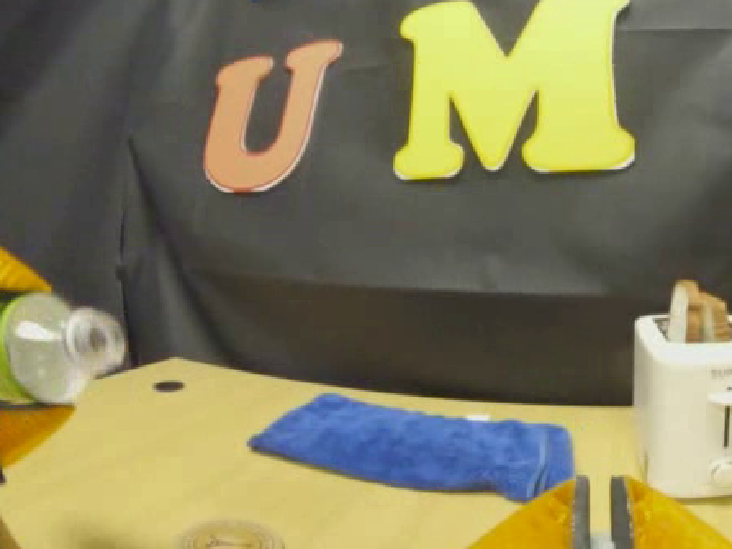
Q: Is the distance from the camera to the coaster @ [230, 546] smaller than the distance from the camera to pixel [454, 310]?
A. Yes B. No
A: A
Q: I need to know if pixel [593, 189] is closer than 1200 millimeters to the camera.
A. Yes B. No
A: A
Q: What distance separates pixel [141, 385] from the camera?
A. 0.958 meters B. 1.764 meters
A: A
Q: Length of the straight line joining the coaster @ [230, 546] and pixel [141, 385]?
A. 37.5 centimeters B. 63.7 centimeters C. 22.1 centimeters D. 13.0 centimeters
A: B
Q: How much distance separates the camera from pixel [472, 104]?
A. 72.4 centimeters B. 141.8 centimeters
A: A
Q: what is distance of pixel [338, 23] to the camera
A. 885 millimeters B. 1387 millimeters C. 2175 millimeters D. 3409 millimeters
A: A
